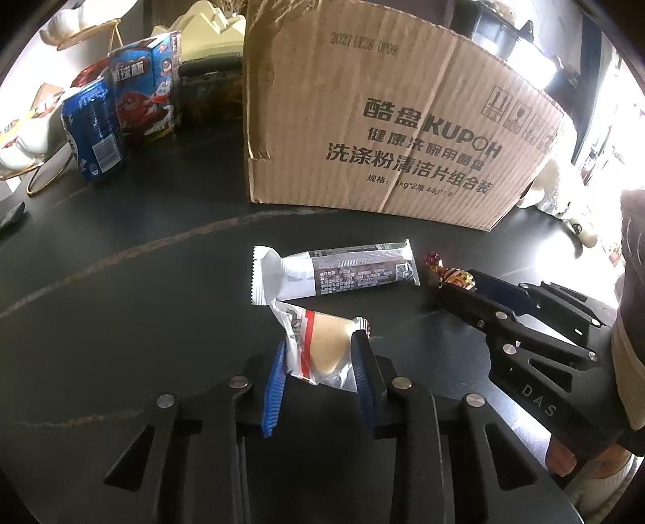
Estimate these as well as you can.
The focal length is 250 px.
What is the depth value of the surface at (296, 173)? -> 0.155 metres
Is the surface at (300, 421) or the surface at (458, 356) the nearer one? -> the surface at (300, 421)
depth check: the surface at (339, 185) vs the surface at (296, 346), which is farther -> the surface at (339, 185)
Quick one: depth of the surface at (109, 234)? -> 0.147 metres
